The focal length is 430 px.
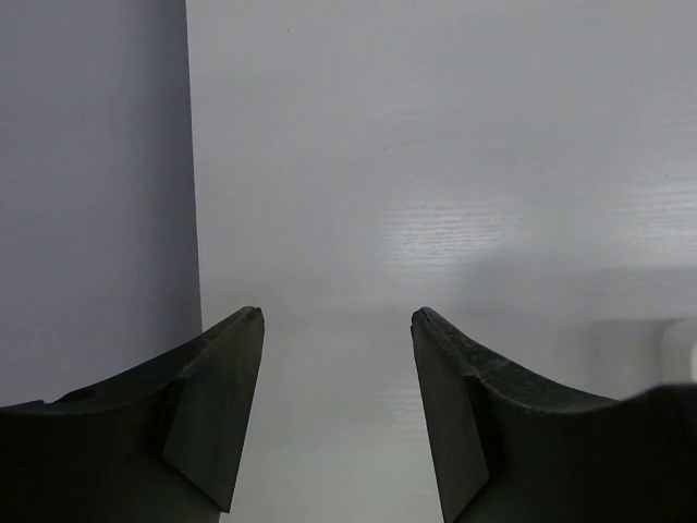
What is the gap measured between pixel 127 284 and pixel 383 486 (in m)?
0.213

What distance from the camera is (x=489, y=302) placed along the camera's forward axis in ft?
0.791

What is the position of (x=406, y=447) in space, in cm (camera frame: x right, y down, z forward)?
(3.3, 10.7, 25.3)

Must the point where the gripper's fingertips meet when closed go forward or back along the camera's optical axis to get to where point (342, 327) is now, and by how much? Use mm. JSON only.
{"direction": "forward", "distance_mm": 117}

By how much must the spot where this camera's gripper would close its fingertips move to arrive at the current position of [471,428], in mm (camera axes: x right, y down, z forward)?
(27, 13, -74)

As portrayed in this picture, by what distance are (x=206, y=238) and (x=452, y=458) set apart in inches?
9.68

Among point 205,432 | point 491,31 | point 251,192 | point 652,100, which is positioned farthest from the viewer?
point 251,192

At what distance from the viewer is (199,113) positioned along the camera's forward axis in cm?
29.8

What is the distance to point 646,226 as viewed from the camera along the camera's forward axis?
21.8 cm

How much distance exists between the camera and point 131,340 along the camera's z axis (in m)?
0.289

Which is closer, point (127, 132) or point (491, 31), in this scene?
point (491, 31)

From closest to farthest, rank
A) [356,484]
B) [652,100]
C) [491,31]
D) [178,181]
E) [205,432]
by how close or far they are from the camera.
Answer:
[205,432]
[652,100]
[491,31]
[356,484]
[178,181]

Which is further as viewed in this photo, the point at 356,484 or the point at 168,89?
the point at 168,89

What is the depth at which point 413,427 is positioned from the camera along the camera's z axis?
9.93 inches

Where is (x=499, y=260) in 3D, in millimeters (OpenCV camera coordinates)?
(83, -4, 240)

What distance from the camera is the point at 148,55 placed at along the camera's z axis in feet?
1.000

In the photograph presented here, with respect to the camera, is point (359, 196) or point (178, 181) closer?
point (359, 196)

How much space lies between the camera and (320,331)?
270 mm

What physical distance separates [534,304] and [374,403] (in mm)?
110

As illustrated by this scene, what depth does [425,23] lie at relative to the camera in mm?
251

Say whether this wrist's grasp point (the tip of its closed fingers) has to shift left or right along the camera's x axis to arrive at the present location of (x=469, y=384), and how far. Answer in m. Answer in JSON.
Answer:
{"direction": "right", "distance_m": 0.028}

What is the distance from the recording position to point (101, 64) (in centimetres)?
27.6

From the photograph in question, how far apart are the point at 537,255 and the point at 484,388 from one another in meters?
0.178

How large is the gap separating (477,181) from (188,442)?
207mm

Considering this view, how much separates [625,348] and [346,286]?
156 millimetres

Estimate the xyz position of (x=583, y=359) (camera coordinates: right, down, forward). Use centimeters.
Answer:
(12.4, 4.9, 22.7)

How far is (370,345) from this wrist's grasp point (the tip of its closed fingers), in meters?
0.117
